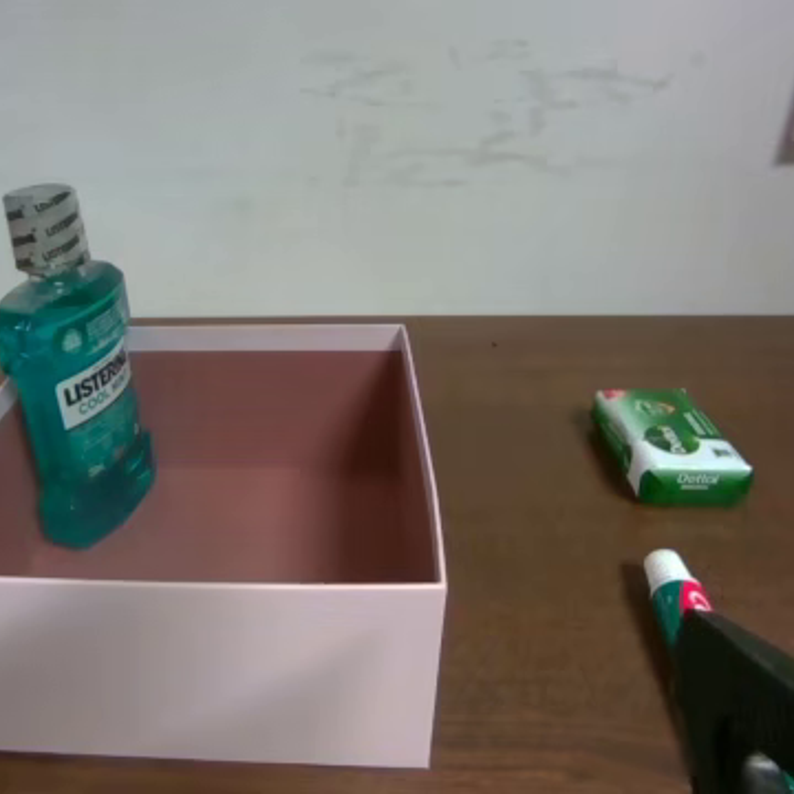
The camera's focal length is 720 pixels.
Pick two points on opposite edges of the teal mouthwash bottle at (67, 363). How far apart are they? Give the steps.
Real size ≈ 17.6 cm
Edge pixels: (38, 185), (96, 540)
Size in pixels = sqrt((96 - 38)^2 + (540 - 185)^2) = 360 px
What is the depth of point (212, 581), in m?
0.35
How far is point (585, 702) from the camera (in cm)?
28.2
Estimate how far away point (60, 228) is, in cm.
30.6
